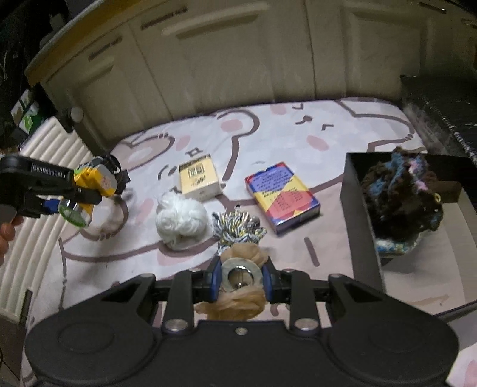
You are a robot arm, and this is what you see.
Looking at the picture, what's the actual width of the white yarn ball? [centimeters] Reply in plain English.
6.2 cm, roughly.
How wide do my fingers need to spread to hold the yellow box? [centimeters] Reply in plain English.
About 5.3 cm, judging by the image.
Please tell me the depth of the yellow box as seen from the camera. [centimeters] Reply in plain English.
30.5 cm or so.
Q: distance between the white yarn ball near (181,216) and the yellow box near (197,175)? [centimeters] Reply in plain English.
The distance is about 8.0 cm.
